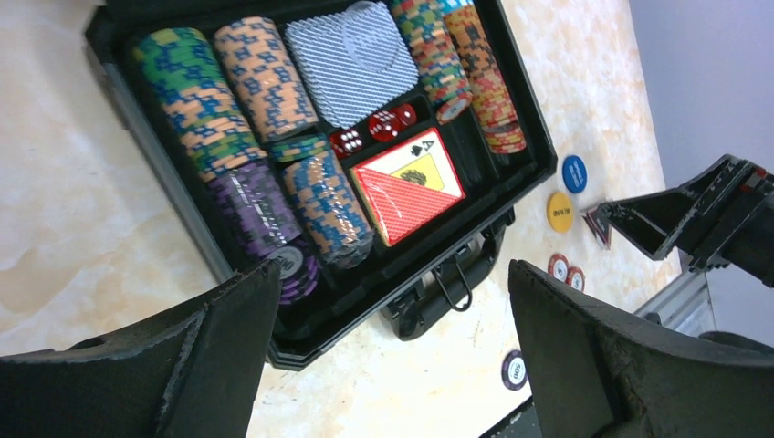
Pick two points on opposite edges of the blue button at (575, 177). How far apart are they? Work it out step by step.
Real size ≈ 4.8 cm
Opposite edges: (575, 155), (575, 192)
Size in the image = 192 - 155 = 37 px
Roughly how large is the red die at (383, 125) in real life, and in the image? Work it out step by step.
Real size ≈ 2.5 cm
Opposite edges: (370, 134), (397, 117)
Size in the image = √((397 - 370)² + (134 - 117)²) = 32 px
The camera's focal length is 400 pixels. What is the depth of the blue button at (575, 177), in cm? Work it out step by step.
Depth = focal length · real size / size in the image = 400 · 4.8 / 37 = 51.9 cm
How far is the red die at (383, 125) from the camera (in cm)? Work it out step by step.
Depth = focal length · real size / size in the image = 400 · 2.5 / 32 = 31.2 cm
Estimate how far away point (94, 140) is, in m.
0.222
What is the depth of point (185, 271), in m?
0.243
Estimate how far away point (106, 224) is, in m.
0.222
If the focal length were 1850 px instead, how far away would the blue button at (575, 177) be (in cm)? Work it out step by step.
Depth = focal length · real size / size in the image = 1850 · 4.8 / 37 = 240.0 cm
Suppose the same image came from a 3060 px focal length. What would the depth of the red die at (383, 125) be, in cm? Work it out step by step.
Depth = focal length · real size / size in the image = 3060 · 2.5 / 32 = 239.1 cm
